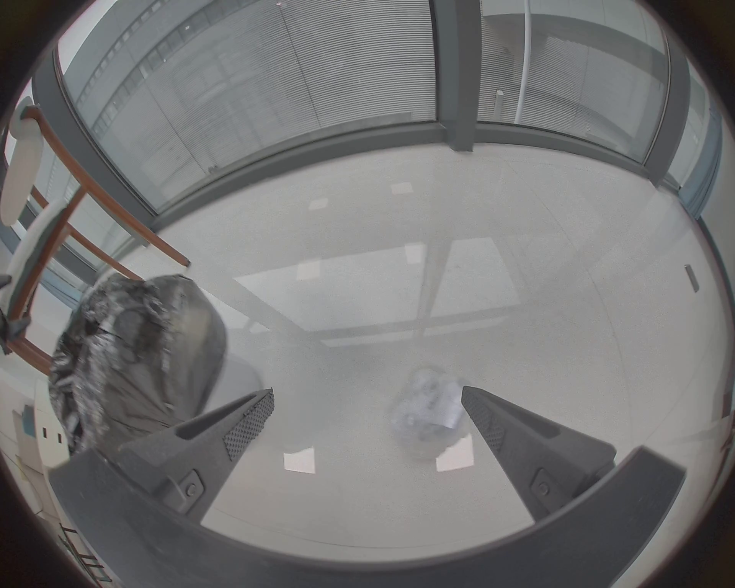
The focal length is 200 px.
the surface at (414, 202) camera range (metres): 0.416
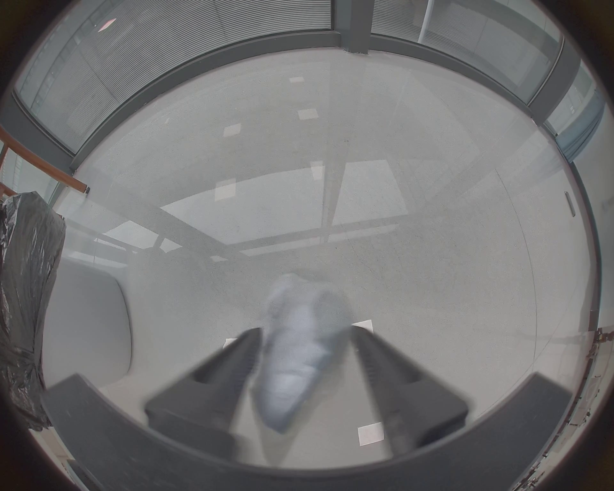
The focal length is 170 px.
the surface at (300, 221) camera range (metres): 0.153
